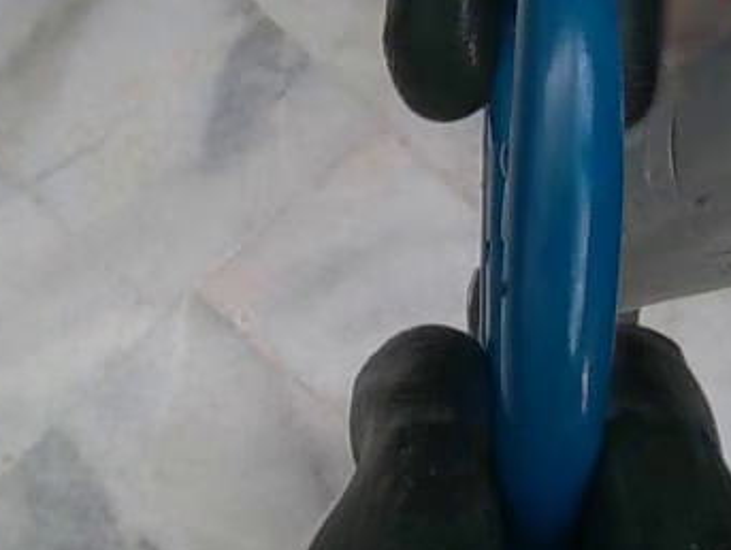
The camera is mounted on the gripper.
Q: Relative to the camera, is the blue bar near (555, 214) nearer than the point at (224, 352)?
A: yes
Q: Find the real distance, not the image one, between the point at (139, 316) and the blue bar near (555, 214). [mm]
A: 801 millimeters
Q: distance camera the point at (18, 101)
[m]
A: 0.912 meters
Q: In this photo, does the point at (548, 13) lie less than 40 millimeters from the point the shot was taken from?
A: no
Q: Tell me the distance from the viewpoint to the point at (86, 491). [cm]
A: 77.0 centimeters
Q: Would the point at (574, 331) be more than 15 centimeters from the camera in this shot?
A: no
